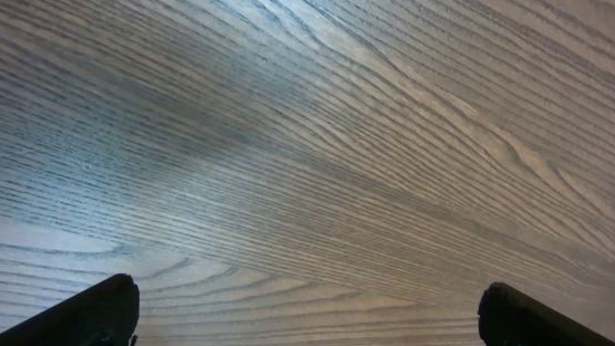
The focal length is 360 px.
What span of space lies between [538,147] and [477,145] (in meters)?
0.07

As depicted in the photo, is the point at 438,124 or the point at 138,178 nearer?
the point at 138,178

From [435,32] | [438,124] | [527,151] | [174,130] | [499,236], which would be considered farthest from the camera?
[499,236]

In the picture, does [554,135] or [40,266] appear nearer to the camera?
[40,266]

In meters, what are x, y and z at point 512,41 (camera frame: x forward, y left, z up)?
(0.230, -0.133, 0.085)

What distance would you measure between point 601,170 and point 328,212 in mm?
274

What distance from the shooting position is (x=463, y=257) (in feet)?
1.05

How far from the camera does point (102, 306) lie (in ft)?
0.26

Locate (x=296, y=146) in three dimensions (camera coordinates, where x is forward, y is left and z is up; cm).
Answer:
(21.4, 0.7, 1.5)

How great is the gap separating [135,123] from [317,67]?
9.7cm

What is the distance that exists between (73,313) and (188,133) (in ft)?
0.42

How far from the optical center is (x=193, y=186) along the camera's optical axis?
0.669 ft

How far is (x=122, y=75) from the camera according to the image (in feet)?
0.55

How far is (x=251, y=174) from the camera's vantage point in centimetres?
21.2

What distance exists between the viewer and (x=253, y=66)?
18.4 cm

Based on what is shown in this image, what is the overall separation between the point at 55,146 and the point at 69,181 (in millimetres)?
19

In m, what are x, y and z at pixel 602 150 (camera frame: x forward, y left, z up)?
(0.316, -0.262, 0.020)

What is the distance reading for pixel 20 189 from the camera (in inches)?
6.88

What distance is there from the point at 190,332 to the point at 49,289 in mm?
92

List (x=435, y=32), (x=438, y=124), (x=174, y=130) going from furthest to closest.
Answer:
(x=438, y=124)
(x=435, y=32)
(x=174, y=130)

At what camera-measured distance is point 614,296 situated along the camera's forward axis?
47.2 centimetres

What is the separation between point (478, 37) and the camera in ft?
0.72

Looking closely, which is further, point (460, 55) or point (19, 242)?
point (460, 55)
